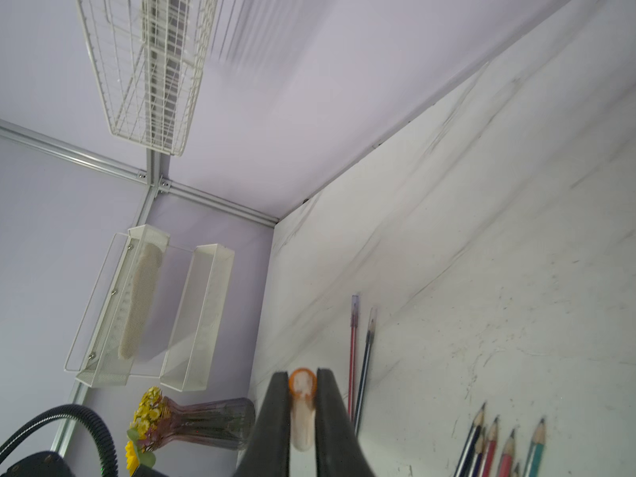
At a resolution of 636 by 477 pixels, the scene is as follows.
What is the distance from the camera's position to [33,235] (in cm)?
60.2

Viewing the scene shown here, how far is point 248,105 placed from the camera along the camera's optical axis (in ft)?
1.61

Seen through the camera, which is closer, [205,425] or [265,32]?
[265,32]

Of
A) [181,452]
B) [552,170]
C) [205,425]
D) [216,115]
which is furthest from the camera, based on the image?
[181,452]

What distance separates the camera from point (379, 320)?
1.299 ft

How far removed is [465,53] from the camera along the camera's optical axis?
14.72 inches

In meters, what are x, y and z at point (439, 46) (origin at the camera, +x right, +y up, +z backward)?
(0.164, 0.243, -0.370)

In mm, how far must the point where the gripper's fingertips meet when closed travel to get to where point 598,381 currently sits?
235

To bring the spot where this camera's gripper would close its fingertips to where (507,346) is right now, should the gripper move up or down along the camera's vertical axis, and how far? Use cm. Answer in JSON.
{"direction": "down", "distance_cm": 4.2}

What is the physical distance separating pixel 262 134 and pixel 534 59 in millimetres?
438

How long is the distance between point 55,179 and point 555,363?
3.267 feet

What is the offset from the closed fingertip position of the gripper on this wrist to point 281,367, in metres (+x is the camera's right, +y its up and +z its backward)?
(-0.079, -0.226, -0.515)

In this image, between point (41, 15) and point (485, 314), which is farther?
point (41, 15)

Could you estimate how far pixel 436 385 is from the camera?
0.30 meters

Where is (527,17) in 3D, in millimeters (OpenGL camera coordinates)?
(244, 242, -325)

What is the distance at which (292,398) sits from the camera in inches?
3.19

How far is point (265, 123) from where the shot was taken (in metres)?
0.53

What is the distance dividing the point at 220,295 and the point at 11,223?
0.52 meters

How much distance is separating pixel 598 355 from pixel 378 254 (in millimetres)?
253

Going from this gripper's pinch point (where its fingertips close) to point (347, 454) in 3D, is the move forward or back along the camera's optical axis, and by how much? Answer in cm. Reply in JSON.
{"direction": "back", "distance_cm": 3.5}

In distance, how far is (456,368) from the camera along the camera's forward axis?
0.944 feet

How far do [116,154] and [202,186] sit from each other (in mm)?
231

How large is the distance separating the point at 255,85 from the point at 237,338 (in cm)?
64.6

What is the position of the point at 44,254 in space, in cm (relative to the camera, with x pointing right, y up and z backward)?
(-66.7, -3.7, -60.5)

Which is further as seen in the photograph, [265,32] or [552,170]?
[265,32]

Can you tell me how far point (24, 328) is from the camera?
0.56 metres

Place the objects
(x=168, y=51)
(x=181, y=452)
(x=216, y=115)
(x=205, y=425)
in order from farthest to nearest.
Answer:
(x=181, y=452) → (x=205, y=425) → (x=216, y=115) → (x=168, y=51)
